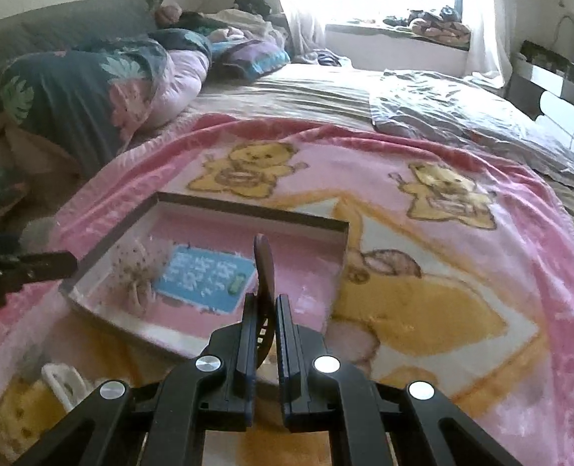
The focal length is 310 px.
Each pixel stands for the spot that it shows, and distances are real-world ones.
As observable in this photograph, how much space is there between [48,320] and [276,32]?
2.401 m

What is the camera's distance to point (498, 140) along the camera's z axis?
0.666 meters

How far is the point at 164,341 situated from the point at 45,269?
0.563 ft

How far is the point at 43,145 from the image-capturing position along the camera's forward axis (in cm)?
46.2

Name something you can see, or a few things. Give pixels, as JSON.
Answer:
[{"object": "brown oval hair clip", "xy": [266, 265]}]

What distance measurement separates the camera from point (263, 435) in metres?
0.219

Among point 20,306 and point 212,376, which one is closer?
point 212,376

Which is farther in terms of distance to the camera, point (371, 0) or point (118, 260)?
point (371, 0)

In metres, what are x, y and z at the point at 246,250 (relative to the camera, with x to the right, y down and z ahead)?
(-0.052, 0.022, 0.399)

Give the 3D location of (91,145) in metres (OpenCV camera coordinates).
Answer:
(-0.383, -0.173, 0.500)

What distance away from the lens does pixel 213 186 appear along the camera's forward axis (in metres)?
0.528

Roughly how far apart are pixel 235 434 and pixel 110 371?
0.144m

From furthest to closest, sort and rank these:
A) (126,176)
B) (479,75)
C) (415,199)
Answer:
1. (479,75)
2. (126,176)
3. (415,199)

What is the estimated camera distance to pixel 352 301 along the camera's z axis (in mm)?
337

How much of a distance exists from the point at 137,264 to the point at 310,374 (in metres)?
0.323

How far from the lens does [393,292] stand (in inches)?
13.52

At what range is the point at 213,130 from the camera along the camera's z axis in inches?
26.61

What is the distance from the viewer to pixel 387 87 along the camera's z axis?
113.8 cm
